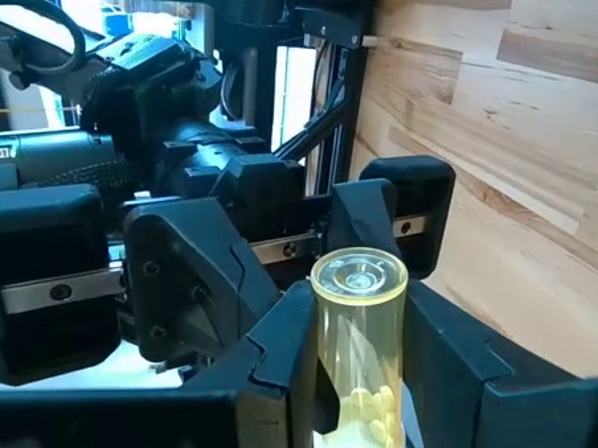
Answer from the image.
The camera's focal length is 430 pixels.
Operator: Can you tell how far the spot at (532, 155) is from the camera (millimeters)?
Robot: approximately 283 mm
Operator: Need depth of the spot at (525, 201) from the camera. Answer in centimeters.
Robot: approximately 29.0 cm
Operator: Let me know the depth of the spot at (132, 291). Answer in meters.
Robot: approximately 0.135 m
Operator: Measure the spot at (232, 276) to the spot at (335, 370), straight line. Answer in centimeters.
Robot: approximately 3.8 cm
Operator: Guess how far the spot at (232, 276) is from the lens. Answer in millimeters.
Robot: approximately 118 mm
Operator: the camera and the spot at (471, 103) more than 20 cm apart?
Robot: yes
